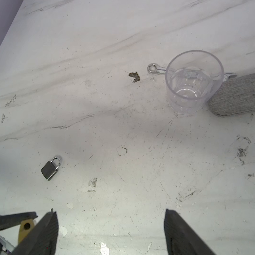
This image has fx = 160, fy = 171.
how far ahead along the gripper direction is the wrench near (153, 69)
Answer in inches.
Approx. 12.9 in.
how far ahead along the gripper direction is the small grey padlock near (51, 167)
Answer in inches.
Approx. 9.2 in.
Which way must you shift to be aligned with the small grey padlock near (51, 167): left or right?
Left.
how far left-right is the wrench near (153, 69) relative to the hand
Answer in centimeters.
Right: 10.9 cm.
